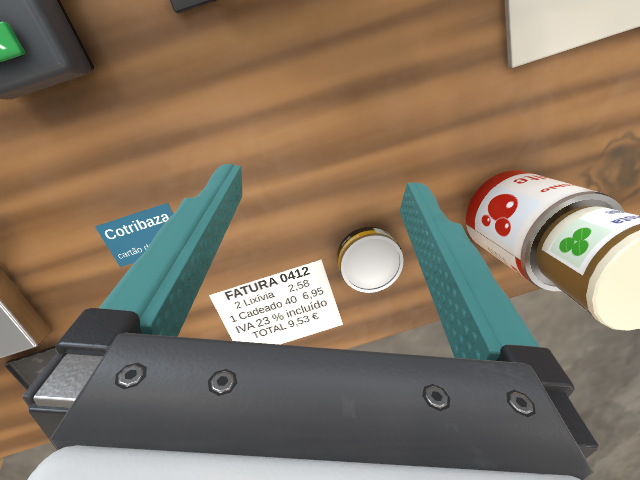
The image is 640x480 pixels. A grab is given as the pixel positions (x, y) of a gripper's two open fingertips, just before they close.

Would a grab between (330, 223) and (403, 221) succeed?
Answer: No

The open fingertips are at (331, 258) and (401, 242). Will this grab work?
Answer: Yes

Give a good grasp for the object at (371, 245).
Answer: [[335, 272], [399, 238]]

